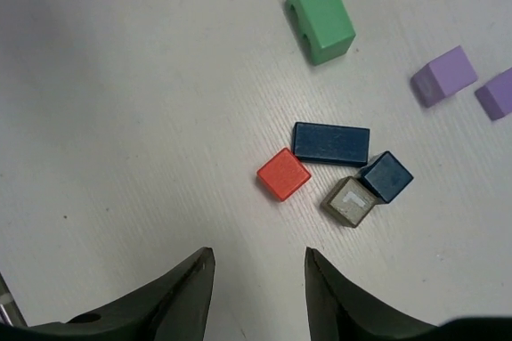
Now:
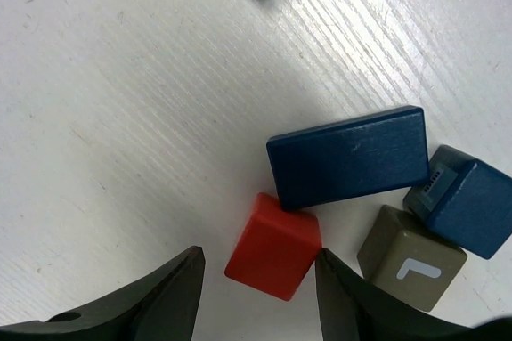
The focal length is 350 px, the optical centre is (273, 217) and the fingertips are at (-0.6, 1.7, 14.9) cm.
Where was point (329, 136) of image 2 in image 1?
[325, 128]
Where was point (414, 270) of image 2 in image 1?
[352, 199]
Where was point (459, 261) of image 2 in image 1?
[375, 200]
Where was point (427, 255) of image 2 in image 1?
[360, 193]
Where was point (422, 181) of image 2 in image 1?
[363, 163]
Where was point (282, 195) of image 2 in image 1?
[296, 151]
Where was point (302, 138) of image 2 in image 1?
[312, 125]
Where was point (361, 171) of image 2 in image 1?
[336, 149]
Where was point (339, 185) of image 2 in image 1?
[324, 153]
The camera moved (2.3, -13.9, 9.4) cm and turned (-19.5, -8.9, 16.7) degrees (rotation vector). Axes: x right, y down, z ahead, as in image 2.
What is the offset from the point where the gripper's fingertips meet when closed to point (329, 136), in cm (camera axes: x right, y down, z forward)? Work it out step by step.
Same point in image 1: (325, 128)
Lens distortion: small
Without the rotation = (325, 128) rotated by (19.5, 8.9, -16.7) degrees = (342, -45)
Parallax in y = -45 - 136 = -181 px
Pixels from centre = -45 - 217 = -262 px
Depth = (focal length * move down - pixels from centre * move ahead) / parallax = (350 * (-13.9) - (-262) * 9.4) / (-181) = (-4865 - (-2462.8)) / (-181) = -2402.2 / (-181) = 13.3 cm
Right of the camera = (x - centre x) * depth / focal length = (329 - 273) * 13.3 / 350 = 2.1 cm
Down from the camera = (y - centre y) * depth / focal length = (136 - 217) * 13.3 / 350 = -3.1 cm
Offset = (right, down, depth) - fingertips = (2.1, -3.1, 13.3) - (-0.6, 1.7, 14.9) = (2.7, -4.8, -1.6) cm
Would the fingertips close on that exact spot? no
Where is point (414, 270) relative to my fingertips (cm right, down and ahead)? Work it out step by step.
Same point in image 1: (352, 199)
Lens distortion: small
Without the rotation = (352, 199) rotated by (19.5, 8.9, -16.7) degrees = (393, 35)
Parallax in y = 35 - 270 = -235 px
Pixels from centre = 35 - 217 = -182 px
Depth = (focal length * move down - pixels from centre * move ahead) / parallax = (350 * (-13.9) - (-182) * 9.4) / (-235) = (-4865 - (-1710.8)) / (-235) = -3154.2 / (-235) = 13.4 cm
Right of the camera = (x - centre x) * depth / focal length = (414 - 273) * 13.4 / 350 = 5.4 cm
Down from the camera = (y - centre y) * depth / focal length = (270 - 217) * 13.4 / 350 = 2.0 cm
Offset = (right, down, depth) - fingertips = (5.4, 2.0, 13.4) - (-0.6, 1.7, 14.9) = (6.0, 0.3, -1.5) cm
Would the fingertips close on that exact spot? no
